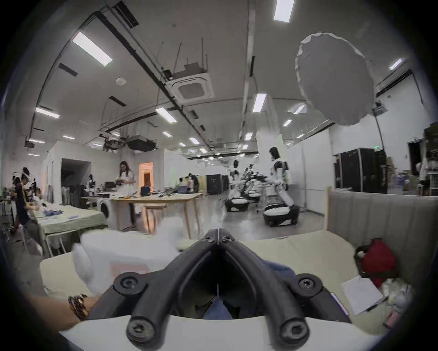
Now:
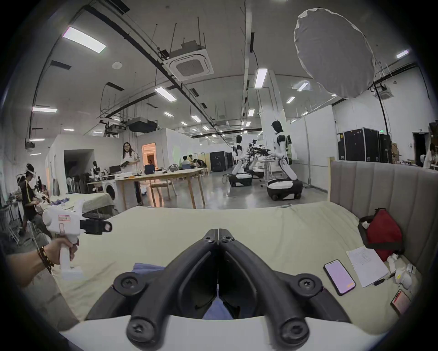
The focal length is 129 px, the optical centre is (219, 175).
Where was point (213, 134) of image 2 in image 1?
[211, 156]
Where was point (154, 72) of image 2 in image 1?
[156, 92]
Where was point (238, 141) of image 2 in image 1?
[235, 166]
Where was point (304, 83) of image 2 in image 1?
[300, 106]
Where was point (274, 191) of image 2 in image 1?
[270, 218]
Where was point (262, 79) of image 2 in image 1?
[260, 103]
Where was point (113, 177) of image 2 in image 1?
[108, 196]
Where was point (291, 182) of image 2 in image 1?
[287, 208]
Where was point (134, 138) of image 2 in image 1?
[132, 155]
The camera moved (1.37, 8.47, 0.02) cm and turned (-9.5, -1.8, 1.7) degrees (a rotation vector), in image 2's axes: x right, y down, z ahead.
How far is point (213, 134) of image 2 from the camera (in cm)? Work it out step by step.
Match in image 1: (211, 156)
Lens distortion: small
Without the rotation = (211, 156) rotated by (9.5, 1.8, -1.7) degrees = (214, 134)
Disparity in x = 214 − 213 = 1 px, too small to triangulate
Estimated depth ≈ 821.1 cm
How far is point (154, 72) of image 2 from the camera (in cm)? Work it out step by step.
Match in image 1: (156, 92)
Lens distortion: too large to triangulate
Estimated depth ≈ 387.2 cm
